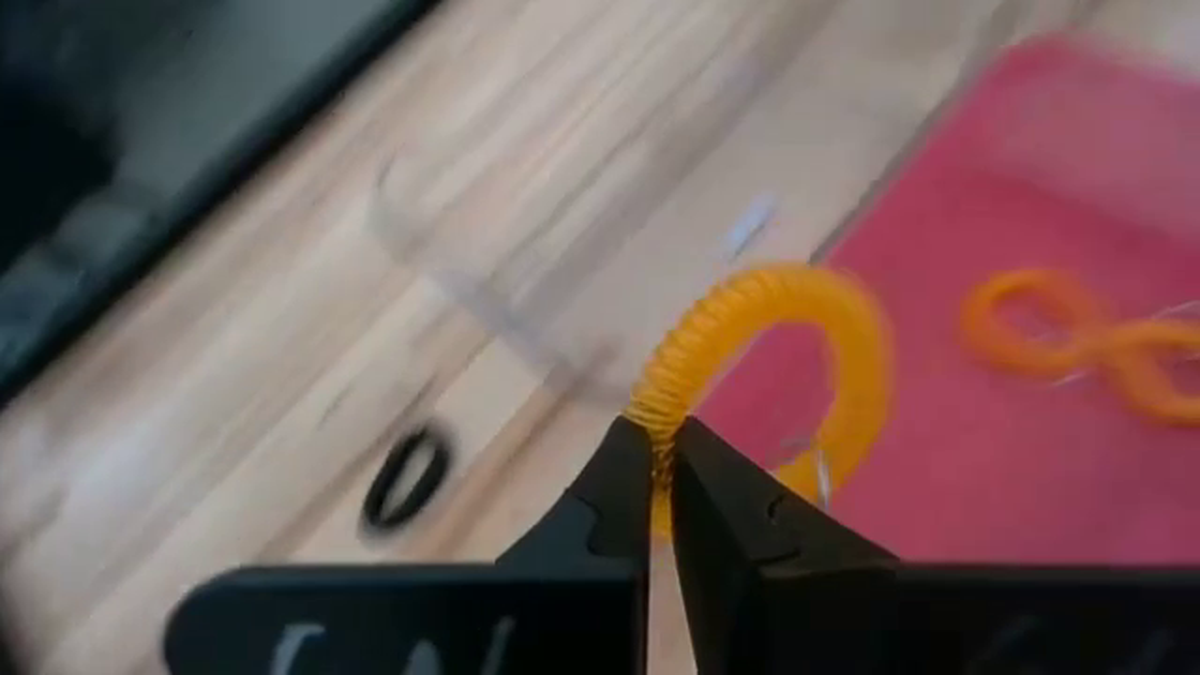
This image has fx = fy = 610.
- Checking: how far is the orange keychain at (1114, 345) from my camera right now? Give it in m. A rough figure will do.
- 0.27 metres
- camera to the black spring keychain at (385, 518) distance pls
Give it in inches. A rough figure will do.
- 12 inches
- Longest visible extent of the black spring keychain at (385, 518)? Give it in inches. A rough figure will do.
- 2 inches
